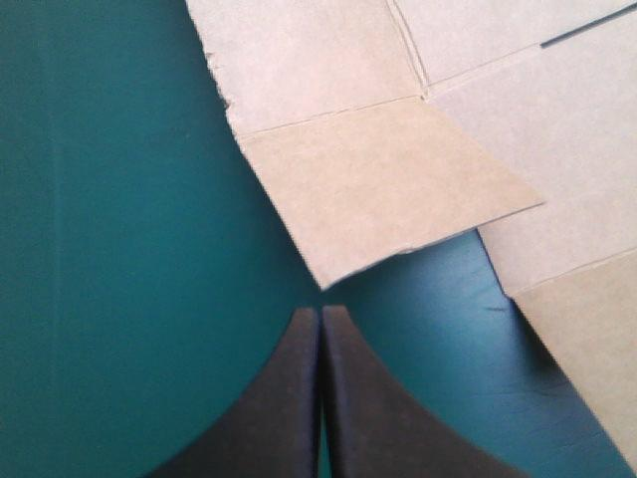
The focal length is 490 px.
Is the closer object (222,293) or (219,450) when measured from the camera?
(219,450)

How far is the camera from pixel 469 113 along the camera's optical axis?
23.9cm

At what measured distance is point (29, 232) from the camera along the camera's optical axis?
27.6cm

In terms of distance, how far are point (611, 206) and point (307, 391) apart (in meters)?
0.198

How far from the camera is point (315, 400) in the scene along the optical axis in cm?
9.0

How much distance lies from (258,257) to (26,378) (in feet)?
0.464

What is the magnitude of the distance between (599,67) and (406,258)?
126mm

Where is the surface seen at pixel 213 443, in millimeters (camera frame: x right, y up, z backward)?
(-13, -30, -66)

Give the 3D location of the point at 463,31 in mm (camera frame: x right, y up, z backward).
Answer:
(73, 90, -245)

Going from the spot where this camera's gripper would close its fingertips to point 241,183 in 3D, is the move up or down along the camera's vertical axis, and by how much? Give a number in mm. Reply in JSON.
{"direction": "up", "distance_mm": 48}

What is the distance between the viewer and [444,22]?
0.809ft

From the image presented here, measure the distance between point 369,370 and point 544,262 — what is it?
0.553ft

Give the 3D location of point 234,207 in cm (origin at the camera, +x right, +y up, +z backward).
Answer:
(-4.2, 0.4, -25.7)

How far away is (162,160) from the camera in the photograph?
268 mm

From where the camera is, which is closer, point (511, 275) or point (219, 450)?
point (219, 450)

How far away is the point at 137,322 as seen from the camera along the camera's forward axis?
25.8 centimetres

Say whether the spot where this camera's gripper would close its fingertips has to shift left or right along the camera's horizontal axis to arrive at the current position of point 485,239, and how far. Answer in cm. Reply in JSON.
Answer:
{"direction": "right", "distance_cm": 7.8}

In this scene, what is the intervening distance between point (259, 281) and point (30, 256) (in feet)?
0.431

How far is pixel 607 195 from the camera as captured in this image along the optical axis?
0.224 metres

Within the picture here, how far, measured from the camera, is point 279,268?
0.249 meters

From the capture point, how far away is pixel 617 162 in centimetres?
22.4

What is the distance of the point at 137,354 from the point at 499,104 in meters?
0.220

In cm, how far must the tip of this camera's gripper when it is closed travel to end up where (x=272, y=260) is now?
13.2

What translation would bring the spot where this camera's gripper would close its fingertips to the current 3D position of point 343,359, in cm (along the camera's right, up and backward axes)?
(0.4, 0.5, 3.0)
